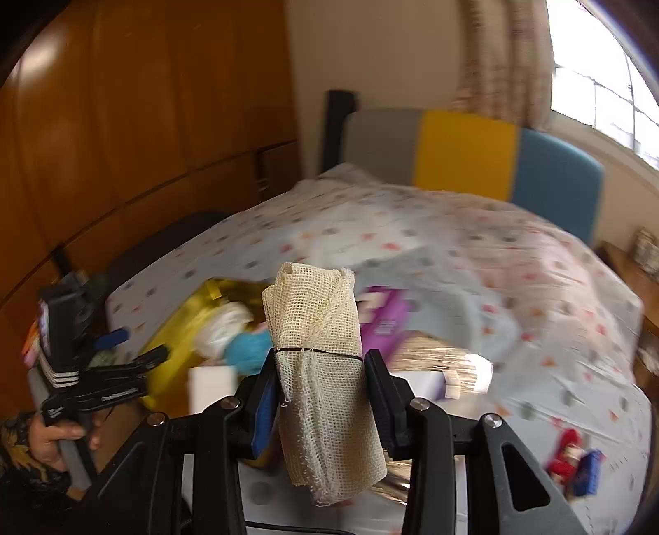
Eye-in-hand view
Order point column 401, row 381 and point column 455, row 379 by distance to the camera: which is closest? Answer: Point column 401, row 381
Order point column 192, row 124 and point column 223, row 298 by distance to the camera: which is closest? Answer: Point column 223, row 298
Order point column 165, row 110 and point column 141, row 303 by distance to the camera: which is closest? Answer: Point column 141, row 303
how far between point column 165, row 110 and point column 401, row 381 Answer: About 128.1 centimetres
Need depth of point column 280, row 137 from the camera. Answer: About 132.9 centimetres
